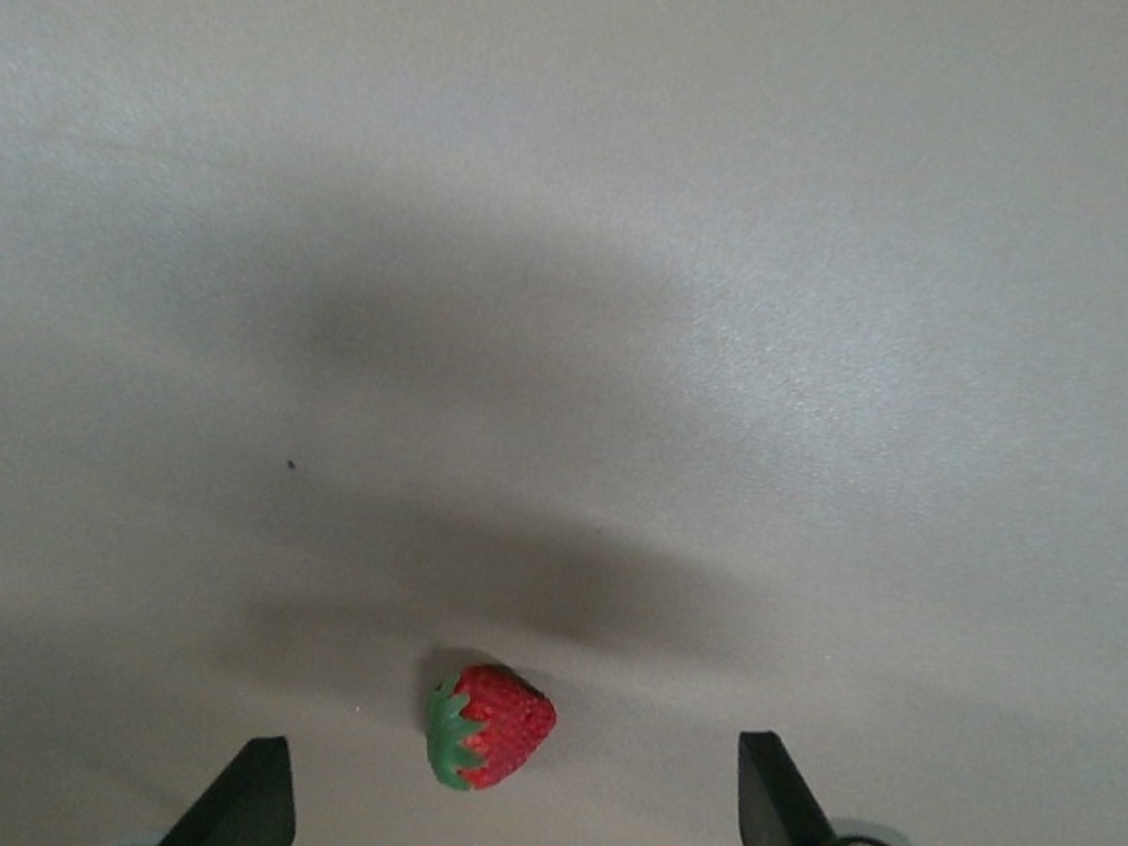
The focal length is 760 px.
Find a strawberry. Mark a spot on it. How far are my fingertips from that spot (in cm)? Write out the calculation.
Where the fingertips would meet: at (516, 749), depth: about 16.4 cm
Strawberry: at (490, 719), depth: about 19.5 cm
Forward = object depth - fingertip depth = 19.5 - 16.4 = 3.1 cm
Right of the fingertips: about -0.9 cm
Down from the fingertips: about 0.4 cm
Distance = sqrt(forward^2 + right^2 + down^2) = sqrt(3.1^2 + (-0.9)^2 + 0.4^2) = 3.3 cm
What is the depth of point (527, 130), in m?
0.193
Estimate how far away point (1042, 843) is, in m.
0.224
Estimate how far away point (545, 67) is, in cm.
19.0
